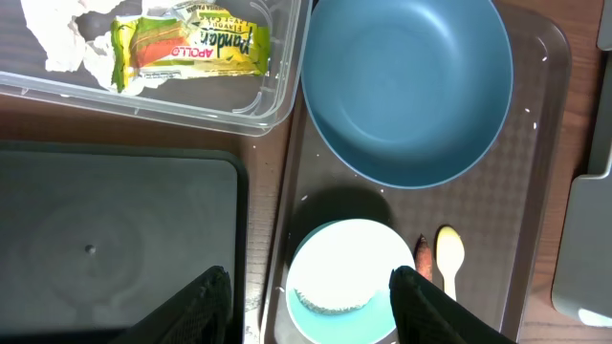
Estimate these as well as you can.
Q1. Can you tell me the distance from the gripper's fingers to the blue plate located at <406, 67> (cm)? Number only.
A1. 28.1

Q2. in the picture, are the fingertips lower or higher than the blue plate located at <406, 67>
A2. lower

